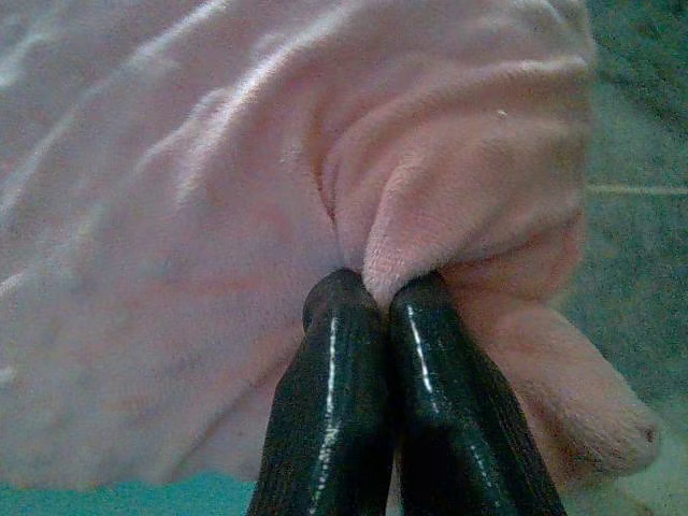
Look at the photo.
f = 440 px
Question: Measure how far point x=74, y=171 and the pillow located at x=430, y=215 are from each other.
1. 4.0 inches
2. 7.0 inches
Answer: 1

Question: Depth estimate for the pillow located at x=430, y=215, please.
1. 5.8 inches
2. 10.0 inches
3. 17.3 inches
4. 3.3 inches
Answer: 4

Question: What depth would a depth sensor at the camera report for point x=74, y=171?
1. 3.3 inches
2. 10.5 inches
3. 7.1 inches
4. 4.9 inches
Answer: 4

